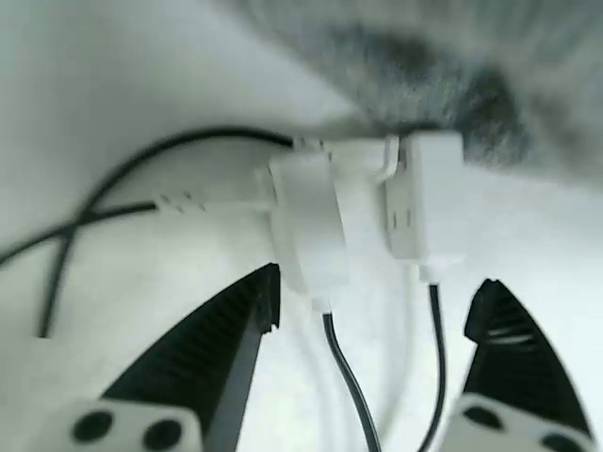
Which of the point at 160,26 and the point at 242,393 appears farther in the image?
the point at 160,26

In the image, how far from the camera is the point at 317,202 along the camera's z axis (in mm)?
164

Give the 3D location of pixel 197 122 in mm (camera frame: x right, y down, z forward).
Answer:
(-40, -39, 172)

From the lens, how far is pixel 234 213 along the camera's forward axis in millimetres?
171

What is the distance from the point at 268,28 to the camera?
0.618 ft

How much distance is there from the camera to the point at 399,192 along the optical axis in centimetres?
18.6

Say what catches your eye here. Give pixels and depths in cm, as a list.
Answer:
- white plug [306,220]: 16.3 cm
- white socket block [423,192]: 17.6 cm

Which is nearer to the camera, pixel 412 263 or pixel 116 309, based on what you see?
pixel 116 309

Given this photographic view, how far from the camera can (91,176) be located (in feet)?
0.52

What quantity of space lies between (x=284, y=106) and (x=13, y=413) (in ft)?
0.50

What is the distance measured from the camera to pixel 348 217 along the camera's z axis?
0.621ft

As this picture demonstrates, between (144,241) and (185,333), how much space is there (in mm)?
72

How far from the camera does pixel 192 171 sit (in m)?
0.17

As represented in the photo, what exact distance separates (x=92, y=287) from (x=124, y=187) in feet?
0.12

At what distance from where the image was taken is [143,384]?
84 mm

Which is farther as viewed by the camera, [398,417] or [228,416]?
[398,417]

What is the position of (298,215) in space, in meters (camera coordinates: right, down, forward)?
(0.001, -0.002, 0.162)

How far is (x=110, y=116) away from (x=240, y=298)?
0.314ft
